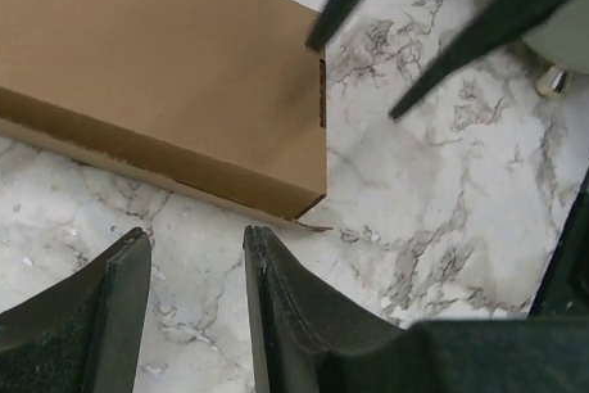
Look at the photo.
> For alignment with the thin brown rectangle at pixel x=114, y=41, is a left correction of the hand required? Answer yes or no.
Yes.
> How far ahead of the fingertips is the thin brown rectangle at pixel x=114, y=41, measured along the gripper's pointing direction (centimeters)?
Approximately 11.4 cm.
